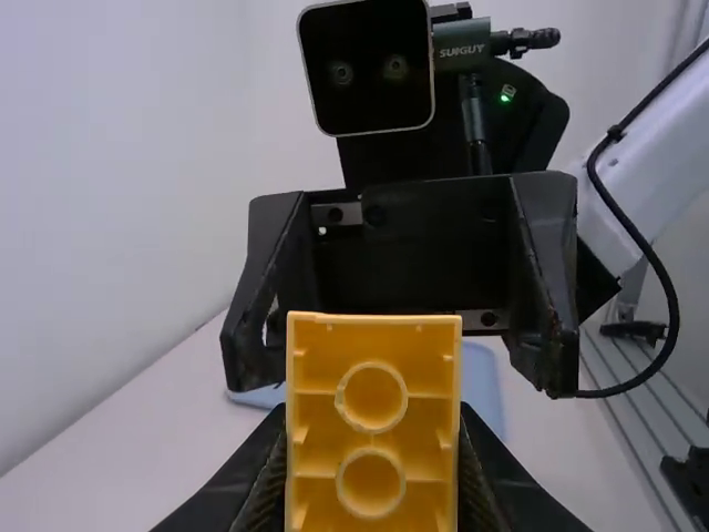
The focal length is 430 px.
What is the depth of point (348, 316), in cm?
8.0
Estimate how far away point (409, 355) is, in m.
0.079
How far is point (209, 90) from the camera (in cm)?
77.2
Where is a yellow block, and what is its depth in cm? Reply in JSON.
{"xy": [373, 353], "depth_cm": 7.9}
